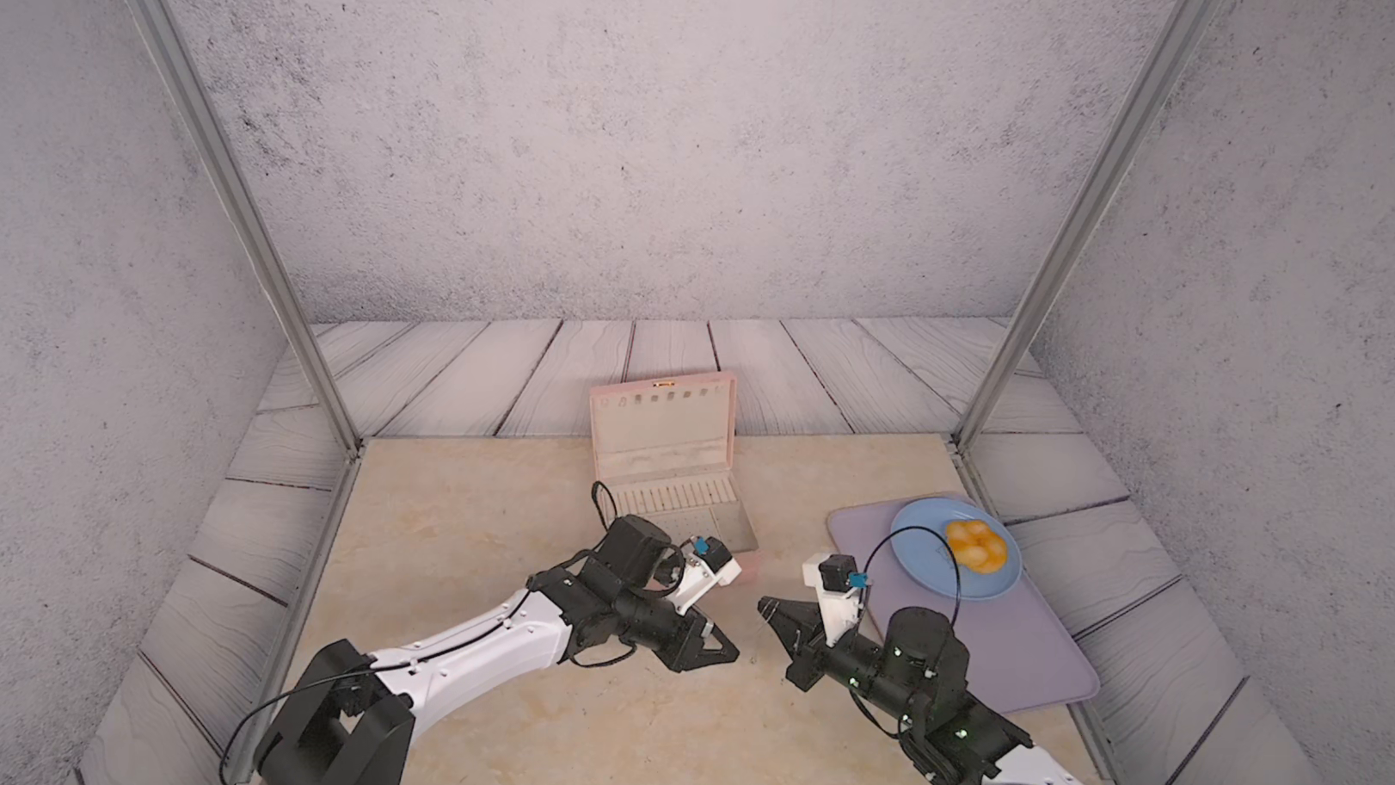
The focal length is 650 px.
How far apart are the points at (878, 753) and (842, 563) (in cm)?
36.0
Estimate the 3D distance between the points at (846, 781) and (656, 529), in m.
0.440
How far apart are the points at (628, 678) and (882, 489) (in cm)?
58.0
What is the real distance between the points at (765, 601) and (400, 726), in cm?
44.7
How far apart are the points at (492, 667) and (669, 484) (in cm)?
59.5
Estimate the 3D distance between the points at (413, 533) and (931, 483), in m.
0.920
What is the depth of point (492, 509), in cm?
112.9
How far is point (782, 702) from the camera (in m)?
0.908
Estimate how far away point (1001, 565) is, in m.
1.016
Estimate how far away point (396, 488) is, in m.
1.165
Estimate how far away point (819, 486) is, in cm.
117.0
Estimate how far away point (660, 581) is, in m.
0.733
